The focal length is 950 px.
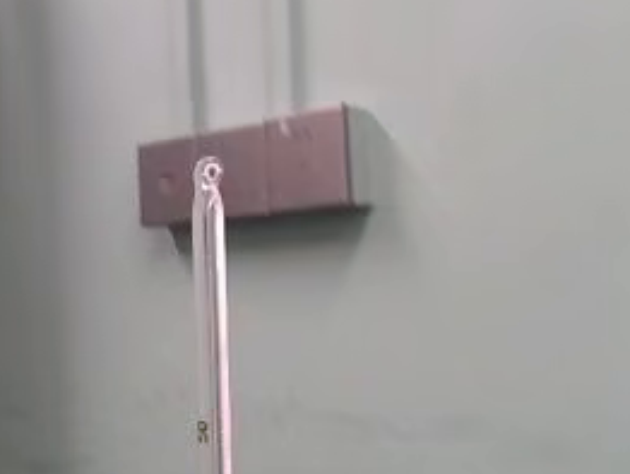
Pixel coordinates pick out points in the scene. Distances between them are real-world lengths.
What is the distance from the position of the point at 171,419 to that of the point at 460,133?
42.8 centimetres

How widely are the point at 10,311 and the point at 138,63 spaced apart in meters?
0.371

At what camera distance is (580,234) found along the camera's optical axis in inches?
28.91

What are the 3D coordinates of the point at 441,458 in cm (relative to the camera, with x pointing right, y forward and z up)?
(9.8, 79.7, -17.8)

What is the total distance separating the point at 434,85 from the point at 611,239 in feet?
0.628

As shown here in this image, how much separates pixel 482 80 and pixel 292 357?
0.303 metres

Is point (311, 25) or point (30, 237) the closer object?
point (311, 25)

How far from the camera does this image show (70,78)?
1.107 m

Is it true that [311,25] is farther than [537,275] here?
Yes

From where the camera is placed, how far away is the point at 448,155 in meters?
0.801

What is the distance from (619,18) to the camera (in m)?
0.721

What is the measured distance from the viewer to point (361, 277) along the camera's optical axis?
0.849m

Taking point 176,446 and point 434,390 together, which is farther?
point 176,446

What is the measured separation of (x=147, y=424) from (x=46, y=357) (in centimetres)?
19.0

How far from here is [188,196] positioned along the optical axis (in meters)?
0.929

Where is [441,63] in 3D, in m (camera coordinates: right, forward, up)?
(0.102, 0.807, 0.144)

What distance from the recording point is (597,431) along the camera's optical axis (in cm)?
72.3

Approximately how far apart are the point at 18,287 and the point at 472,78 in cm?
65.3

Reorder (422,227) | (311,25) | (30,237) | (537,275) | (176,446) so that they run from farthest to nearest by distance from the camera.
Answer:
(30,237) > (176,446) > (311,25) > (422,227) > (537,275)

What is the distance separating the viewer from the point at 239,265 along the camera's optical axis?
0.936 m

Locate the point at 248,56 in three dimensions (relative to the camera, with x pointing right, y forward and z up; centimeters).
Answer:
(-6.6, 93.1, 17.8)

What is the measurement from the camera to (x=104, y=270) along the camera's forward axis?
1.060 metres

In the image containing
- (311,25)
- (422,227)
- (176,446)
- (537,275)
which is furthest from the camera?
(176,446)
